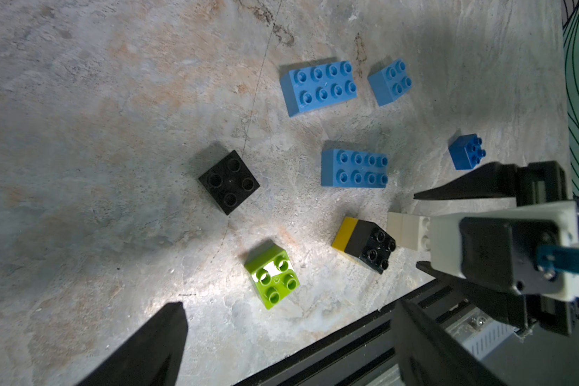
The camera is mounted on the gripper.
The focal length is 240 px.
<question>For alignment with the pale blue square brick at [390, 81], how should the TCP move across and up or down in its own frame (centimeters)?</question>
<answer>Go 10.3 centimeters to the right and 6.2 centimeters up.</answer>
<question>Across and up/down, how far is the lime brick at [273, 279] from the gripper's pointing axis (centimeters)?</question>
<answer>The in-plane displacement from the gripper axis to the lime brick at [273, 279] amounts to 1.2 centimeters to the left and 5.8 centimeters down.</answer>
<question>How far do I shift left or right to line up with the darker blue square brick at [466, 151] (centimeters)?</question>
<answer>Estimate: 22.0 centimeters to the right.</answer>
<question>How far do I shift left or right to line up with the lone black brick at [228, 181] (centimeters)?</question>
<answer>Estimate: 4.2 centimeters to the left.</answer>
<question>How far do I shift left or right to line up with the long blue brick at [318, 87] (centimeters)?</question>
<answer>Estimate: 2.6 centimeters to the right.</answer>
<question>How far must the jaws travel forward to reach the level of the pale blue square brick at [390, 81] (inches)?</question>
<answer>7.5 inches or so.</answer>
